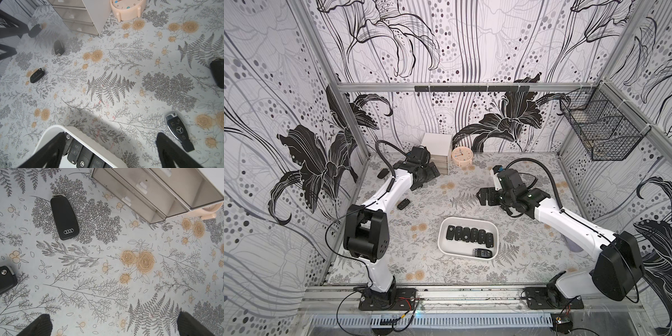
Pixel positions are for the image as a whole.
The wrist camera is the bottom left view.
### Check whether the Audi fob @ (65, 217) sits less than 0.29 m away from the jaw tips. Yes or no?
yes

